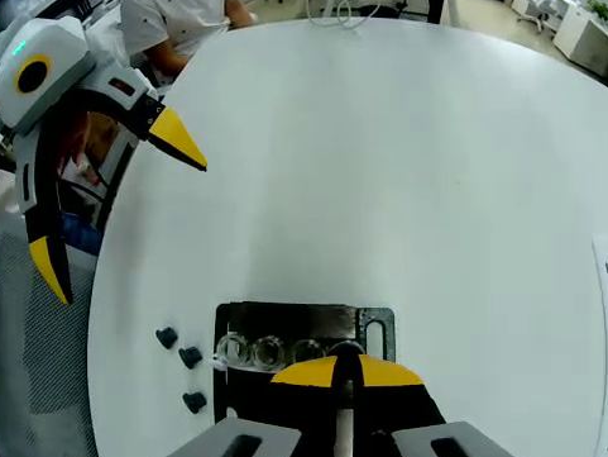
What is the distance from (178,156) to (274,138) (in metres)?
0.137

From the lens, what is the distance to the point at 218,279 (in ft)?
0.716

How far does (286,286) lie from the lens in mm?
207

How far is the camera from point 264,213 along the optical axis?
0.236 meters

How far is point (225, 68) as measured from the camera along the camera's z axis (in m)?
0.354

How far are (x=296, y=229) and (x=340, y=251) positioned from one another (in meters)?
0.042

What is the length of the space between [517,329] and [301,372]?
0.193 m

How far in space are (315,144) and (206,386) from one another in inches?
9.58

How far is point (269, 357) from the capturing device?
138 millimetres

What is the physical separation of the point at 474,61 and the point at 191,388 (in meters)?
0.553

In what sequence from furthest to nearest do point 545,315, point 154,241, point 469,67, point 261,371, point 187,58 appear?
1. point 187,58
2. point 469,67
3. point 154,241
4. point 545,315
5. point 261,371

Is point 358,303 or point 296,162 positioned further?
point 296,162

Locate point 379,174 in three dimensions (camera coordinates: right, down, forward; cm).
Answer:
(6.9, -5.0, 23.6)

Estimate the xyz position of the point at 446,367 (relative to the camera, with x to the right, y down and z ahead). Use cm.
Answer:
(10.4, 10.6, 16.1)

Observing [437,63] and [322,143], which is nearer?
[322,143]

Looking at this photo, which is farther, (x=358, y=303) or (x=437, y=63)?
(x=437, y=63)

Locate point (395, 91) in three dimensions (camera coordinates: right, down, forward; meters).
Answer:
(0.105, -0.167, 0.281)

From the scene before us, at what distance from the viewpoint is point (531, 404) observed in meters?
0.127

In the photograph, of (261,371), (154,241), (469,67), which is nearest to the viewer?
(261,371)

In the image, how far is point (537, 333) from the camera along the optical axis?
151 mm

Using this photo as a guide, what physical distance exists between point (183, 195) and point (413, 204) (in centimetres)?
22.6

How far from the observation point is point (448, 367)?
16.1cm

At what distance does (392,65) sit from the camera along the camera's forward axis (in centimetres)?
30.6
